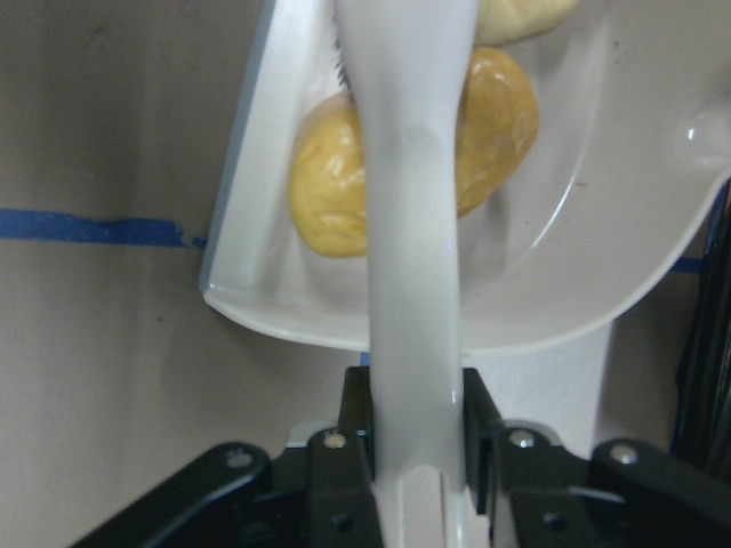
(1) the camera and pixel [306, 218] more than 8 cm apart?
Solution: yes
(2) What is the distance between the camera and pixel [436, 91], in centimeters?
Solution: approximately 13.8 cm
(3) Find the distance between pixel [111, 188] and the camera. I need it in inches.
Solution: approximately 7.2 in
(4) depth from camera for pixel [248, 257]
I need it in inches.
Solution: approximately 8.2 in
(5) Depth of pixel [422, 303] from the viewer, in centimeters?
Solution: approximately 13.5 cm
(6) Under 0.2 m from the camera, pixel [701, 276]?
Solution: no
